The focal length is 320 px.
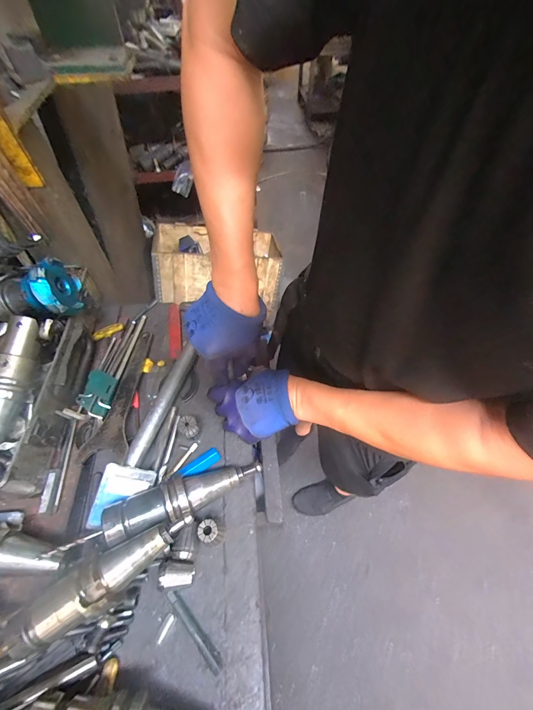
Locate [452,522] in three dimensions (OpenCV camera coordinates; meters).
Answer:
(0.653, 0.589, 1.108)

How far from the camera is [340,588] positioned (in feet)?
3.364

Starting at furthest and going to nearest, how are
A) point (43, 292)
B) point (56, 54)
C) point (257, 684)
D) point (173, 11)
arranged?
point (173, 11), point (56, 54), point (43, 292), point (257, 684)

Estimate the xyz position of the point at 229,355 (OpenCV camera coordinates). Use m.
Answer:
(-0.046, 0.000, 0.388)

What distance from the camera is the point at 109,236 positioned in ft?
2.933

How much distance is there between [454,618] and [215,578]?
1038 mm

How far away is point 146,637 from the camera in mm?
352

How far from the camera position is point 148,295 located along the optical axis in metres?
1.301

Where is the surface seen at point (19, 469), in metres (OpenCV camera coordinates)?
(-0.305, 0.141, 0.389)

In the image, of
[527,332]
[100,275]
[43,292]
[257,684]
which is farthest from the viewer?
[100,275]

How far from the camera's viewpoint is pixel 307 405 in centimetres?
42.2

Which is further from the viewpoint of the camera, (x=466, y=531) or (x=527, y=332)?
(x=466, y=531)

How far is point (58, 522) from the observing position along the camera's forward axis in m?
0.409

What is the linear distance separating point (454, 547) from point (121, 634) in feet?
3.738

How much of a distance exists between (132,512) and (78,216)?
0.606 meters

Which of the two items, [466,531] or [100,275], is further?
[466,531]

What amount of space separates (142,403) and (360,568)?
3.245ft

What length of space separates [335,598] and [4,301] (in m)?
1.185

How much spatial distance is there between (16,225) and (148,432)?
393 millimetres

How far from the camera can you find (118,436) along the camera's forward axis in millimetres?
451

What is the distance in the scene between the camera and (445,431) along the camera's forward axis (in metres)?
0.303

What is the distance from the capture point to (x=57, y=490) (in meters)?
0.426

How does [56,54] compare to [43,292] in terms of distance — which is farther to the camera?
[56,54]
